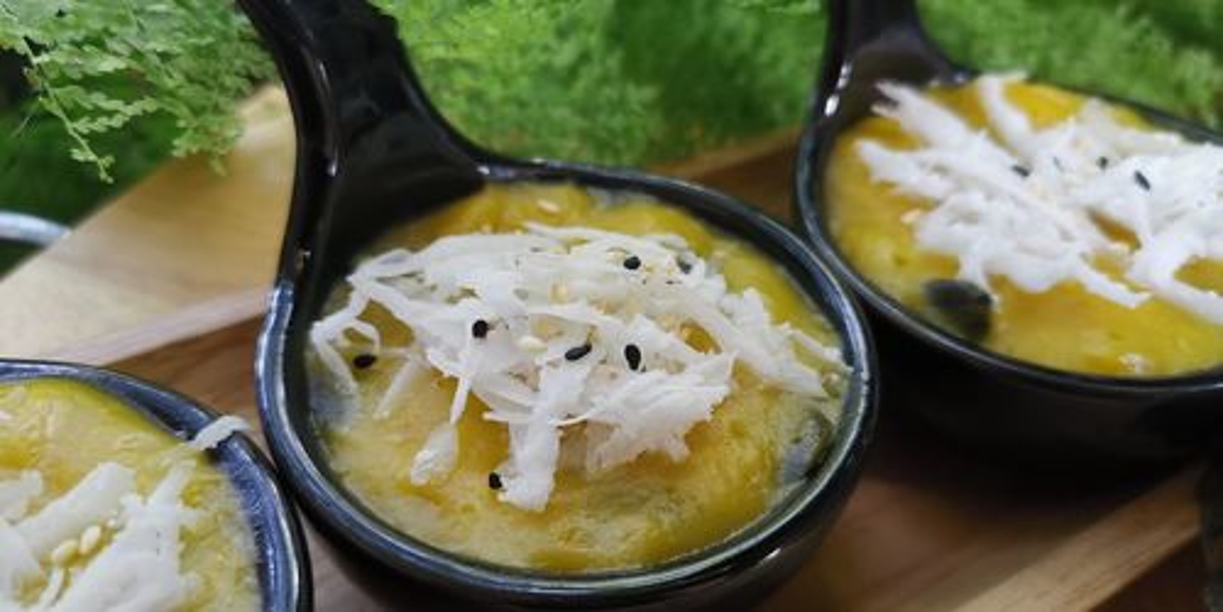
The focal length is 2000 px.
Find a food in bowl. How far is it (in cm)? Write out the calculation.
Location: (573, 380)
Opposite edges: (309, 370), (842, 390)
Span in pixels = √((842 − 309)² + (390 − 370)²) = 533 px
Real span ≈ 7.5 cm
Depth = focal length × real span / span in pixels = 2000 × 7.5 / 533 = 28.1 cm
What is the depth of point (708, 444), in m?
0.276
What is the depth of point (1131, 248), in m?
0.324
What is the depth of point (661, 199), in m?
0.327
